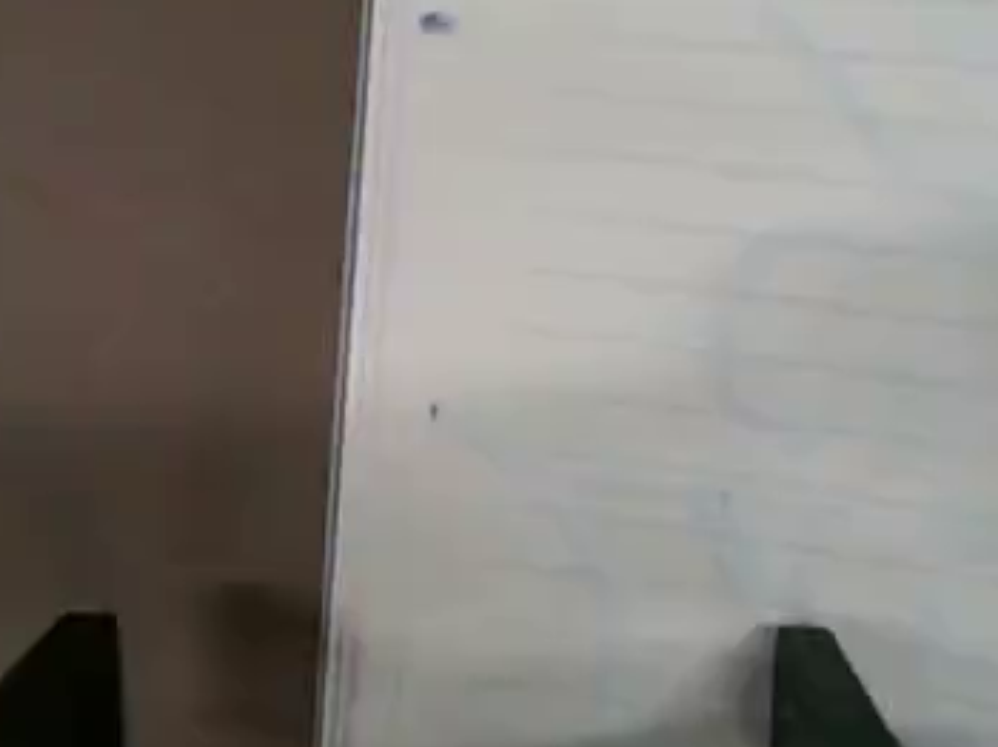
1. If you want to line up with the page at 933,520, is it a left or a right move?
right
